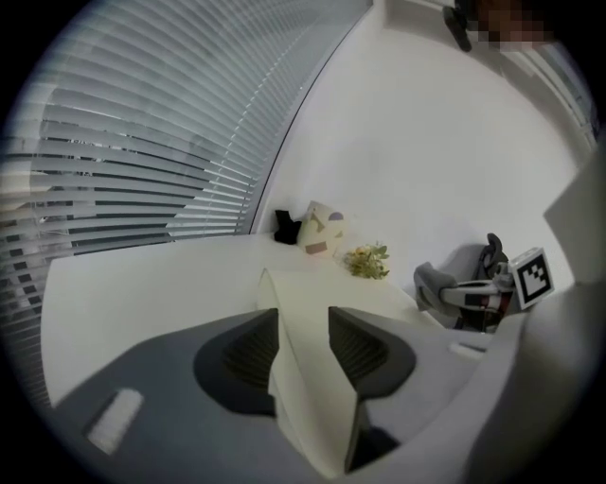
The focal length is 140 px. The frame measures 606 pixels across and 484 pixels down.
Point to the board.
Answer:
(317, 302)

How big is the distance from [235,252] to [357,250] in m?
0.43

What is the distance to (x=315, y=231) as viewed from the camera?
19.79 inches

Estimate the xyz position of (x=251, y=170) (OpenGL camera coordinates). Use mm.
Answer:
(-163, 216, -399)

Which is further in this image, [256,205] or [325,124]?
[325,124]

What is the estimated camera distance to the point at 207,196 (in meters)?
0.31

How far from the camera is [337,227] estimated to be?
49.8 cm

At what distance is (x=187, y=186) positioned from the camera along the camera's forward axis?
0.25 m

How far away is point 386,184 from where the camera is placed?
1.856ft

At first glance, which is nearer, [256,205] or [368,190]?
[256,205]

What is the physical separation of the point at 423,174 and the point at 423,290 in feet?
1.87

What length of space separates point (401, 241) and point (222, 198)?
0.71 meters

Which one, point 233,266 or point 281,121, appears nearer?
point 233,266

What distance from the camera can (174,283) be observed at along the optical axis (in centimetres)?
16.1

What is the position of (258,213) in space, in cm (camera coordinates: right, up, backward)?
(-15.8, 9.4, -47.0)

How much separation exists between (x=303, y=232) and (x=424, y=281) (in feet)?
1.33

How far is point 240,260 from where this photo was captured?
0.30 m

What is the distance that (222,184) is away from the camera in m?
0.34
